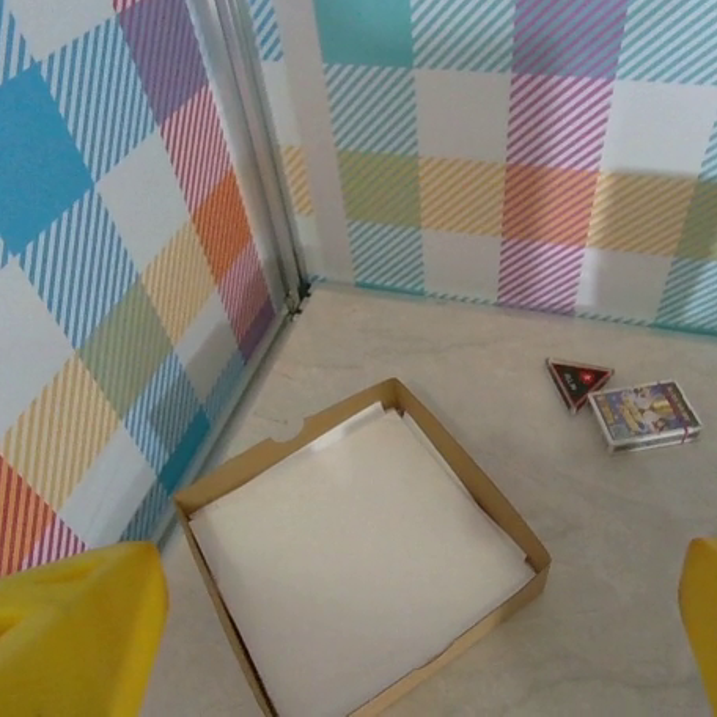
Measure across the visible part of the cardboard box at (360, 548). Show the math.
True size ≈ 22.2 cm
Endpoints: (229, 636), (480, 469)
Apparent size = √((480 − 229)² + (636 − 469)²) = 301 px
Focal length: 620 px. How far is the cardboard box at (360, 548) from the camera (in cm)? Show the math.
Depth = focal length × true size ÷ apparent size = 620 × 22.2 ÷ 301 = 45.7 cm
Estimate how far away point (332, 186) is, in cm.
66.7
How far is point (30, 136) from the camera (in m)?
0.388
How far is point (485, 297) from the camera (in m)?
0.724
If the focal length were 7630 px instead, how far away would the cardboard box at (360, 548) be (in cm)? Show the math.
Depth = focal length × true size ÷ apparent size = 7630 × 22.2 ÷ 301 = 562.7 cm
